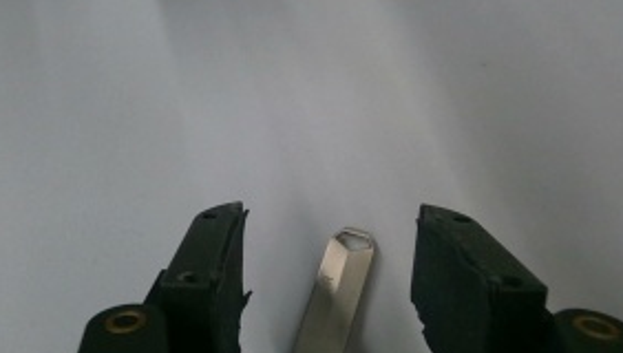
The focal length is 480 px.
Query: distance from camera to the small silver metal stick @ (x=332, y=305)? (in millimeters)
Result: 122 millimeters from the camera.
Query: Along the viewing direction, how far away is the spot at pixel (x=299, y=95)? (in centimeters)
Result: Roughly 15.4 centimeters from the viewpoint.
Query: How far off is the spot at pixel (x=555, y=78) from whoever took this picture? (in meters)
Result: The camera is 0.147 meters from the spot at pixel (x=555, y=78).
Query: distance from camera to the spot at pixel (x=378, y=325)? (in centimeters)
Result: Depth: 12.3 centimeters.
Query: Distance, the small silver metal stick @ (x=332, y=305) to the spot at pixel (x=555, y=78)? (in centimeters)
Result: About 9.4 centimeters, straight-line.
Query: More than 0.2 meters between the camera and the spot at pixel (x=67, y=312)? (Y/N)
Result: N
